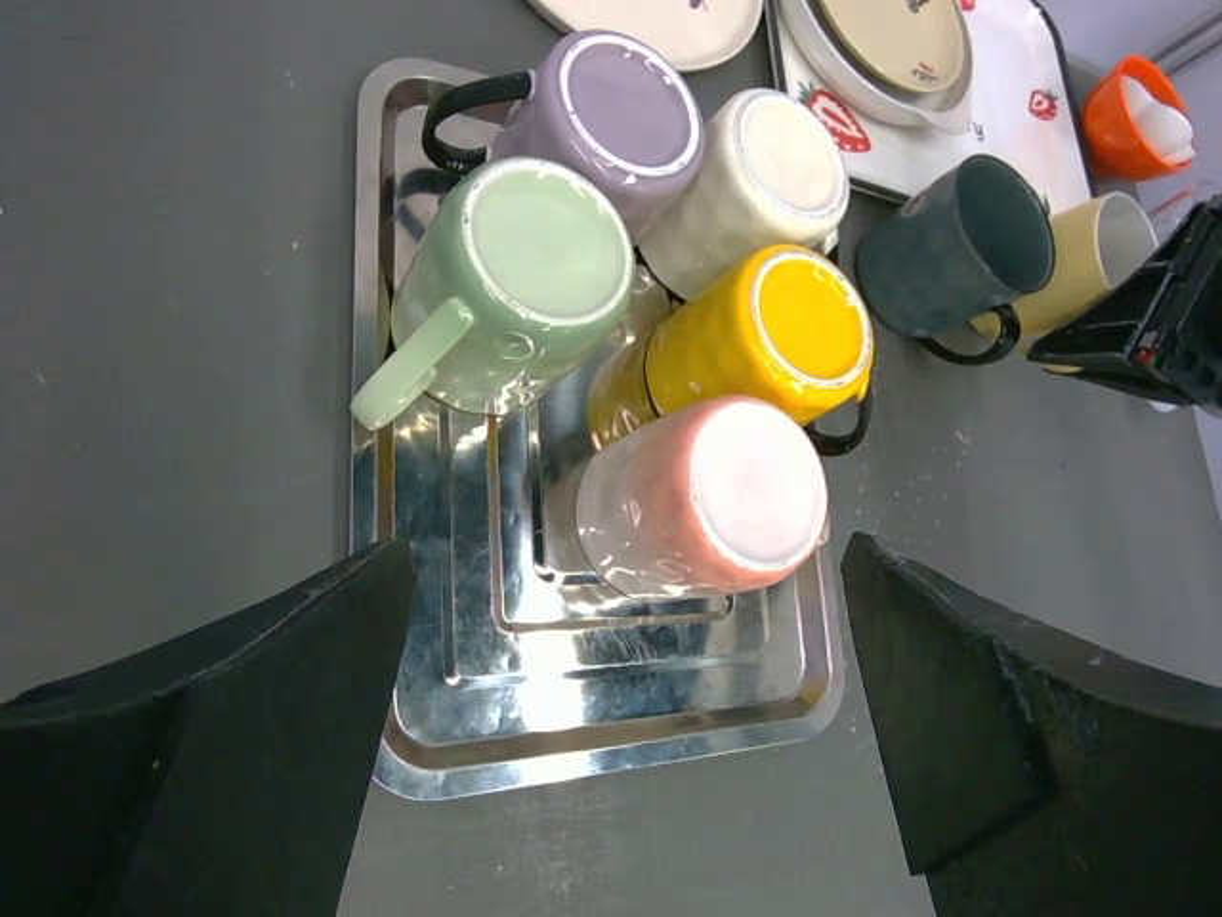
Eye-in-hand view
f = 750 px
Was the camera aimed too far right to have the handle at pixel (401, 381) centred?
Yes
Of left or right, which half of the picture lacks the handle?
Right
